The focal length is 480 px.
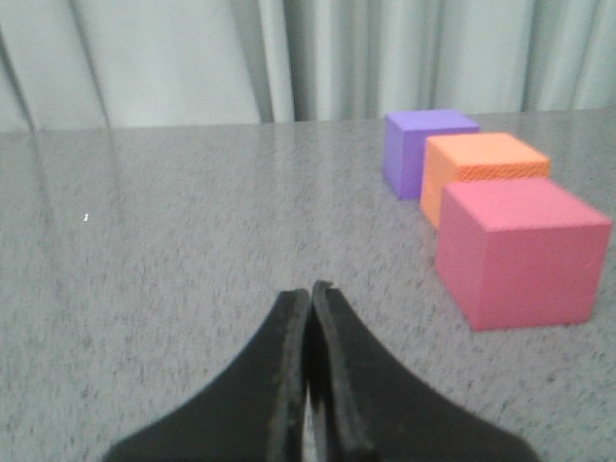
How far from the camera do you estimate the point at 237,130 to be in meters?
0.59

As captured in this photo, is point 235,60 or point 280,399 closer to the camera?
point 280,399

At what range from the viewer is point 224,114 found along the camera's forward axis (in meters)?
0.62

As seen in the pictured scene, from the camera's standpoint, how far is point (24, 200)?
41.1 centimetres

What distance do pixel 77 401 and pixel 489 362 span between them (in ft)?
0.60

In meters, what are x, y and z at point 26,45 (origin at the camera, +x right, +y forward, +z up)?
(-0.332, 0.559, 0.220)

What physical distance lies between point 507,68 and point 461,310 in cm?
46.6

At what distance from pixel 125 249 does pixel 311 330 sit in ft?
0.84

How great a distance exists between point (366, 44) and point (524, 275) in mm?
480

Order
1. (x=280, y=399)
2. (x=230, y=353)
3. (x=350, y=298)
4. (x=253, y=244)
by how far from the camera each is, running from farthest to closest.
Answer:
(x=253, y=244) → (x=350, y=298) → (x=230, y=353) → (x=280, y=399)

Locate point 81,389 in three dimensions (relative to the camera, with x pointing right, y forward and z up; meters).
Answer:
(-0.100, 0.216, -0.070)

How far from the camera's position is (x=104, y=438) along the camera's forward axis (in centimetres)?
19.2

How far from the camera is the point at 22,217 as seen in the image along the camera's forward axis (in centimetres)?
38.0

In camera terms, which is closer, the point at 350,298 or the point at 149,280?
the point at 350,298

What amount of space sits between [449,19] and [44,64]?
50.7cm

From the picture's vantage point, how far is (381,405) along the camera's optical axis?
0.218 ft

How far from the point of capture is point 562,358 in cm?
22.5

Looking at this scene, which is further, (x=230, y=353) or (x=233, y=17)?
(x=233, y=17)

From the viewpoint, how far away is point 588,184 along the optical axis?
1.342ft

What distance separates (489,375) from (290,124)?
452 millimetres

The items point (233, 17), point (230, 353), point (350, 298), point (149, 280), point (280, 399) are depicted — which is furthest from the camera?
point (233, 17)

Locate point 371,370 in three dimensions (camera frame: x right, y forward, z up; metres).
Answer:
(0.010, 0.077, -0.022)

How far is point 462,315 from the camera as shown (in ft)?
0.83
